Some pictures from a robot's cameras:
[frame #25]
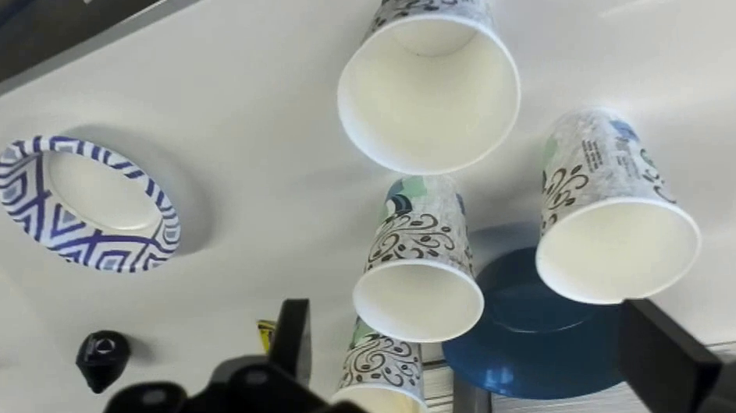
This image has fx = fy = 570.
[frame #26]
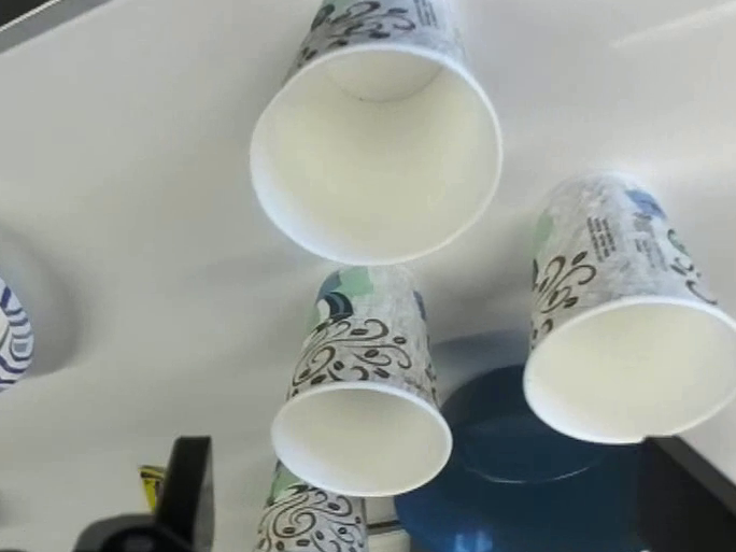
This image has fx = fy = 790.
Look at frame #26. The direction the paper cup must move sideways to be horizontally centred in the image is left.
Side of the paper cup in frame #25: right.
